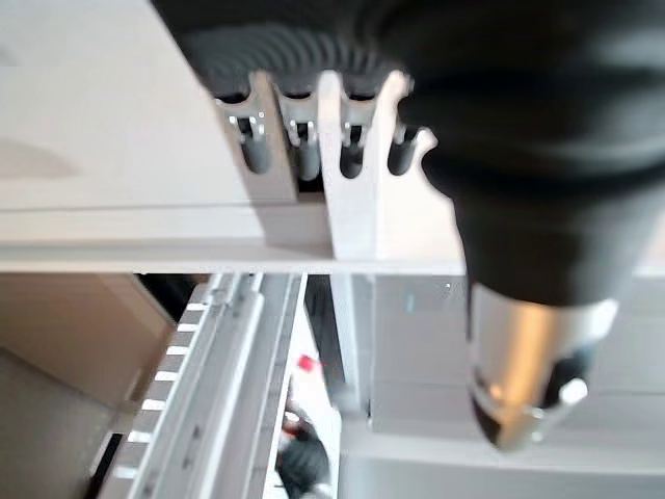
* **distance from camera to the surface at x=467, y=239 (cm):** 6.6
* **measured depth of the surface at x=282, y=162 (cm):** 25.0
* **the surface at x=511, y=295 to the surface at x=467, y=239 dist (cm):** 1.4
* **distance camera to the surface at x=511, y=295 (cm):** 6.5
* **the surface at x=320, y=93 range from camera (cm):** 16.6
